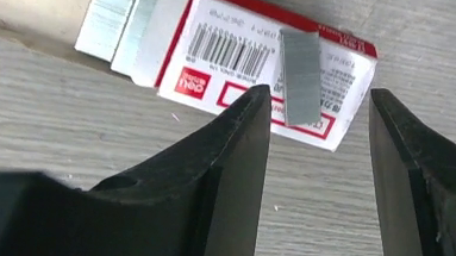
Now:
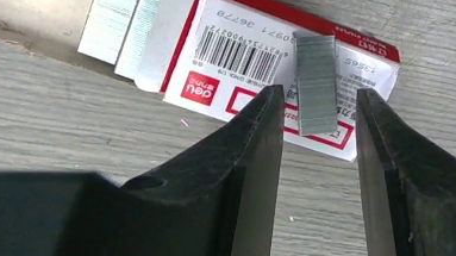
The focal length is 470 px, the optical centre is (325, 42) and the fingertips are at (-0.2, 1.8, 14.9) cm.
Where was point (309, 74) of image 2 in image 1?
[294, 69]
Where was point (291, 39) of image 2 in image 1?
[278, 37]
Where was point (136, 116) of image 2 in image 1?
[129, 111]
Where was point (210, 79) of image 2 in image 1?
[202, 74]
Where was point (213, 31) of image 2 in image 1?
[206, 29]
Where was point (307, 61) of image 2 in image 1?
[293, 56]
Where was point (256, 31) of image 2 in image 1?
[246, 29]
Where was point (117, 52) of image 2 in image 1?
[113, 50]
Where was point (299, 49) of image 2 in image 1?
[285, 45]
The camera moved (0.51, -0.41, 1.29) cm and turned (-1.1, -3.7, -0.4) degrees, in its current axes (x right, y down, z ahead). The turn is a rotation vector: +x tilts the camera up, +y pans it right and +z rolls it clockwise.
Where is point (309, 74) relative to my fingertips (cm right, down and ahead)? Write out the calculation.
Same point in image 1: (294, 69)
Lens distortion: small, but the point shifts too little to triangulate reliably
Estimated depth: about 14.9 cm
Right of the camera = (x - centre x) * depth / focal length = (309 - 325) * 14.9 / 470 = -0.5 cm
Down from the camera = (y - centre y) * depth / focal length = (74 - 42) * 14.9 / 470 = 1.0 cm
From the fingertips = (right, down, depth) - fingertips = (-0.5, 1.0, 14.9) - (-0.2, 1.8, 14.9) = (-0.3, -0.8, 0.0) cm
Would closing now pinch that exact spot? maybe
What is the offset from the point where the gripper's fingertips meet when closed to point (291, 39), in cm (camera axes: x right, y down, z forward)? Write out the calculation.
Same point in image 1: (278, 37)
Lens distortion: small
With the camera's turn undone = (278, 37) rotated by (1.1, 3.7, 0.4) degrees = (309, 28)
Parallax in x = 309 - 291 = 18 px
Pixels from centre = 309 - 325 = -16 px
Depth = (focal length * move right - pixels from centre * move ahead) / parallax = (470 * 0.51 - (-16) * 1.29) / 18 = (239.7 - (-20.64)) / 18 = 260.34 / 18 = 14.5 cm
Right of the camera = (x - centre x) * depth / focal length = (291 - 325) * 14.5 / 470 = -1.0 cm
Down from the camera = (y - centre y) * depth / focal length = (39 - 42) * 14.5 / 470 = -0.1 cm
From the fingertips = (right, down, depth) - fingertips = (-1.0, -0.1, 14.5) - (-0.2, 1.8, 14.9) = (-0.8, -1.9, -0.4) cm
Would closing now pinch that exact spot? maybe
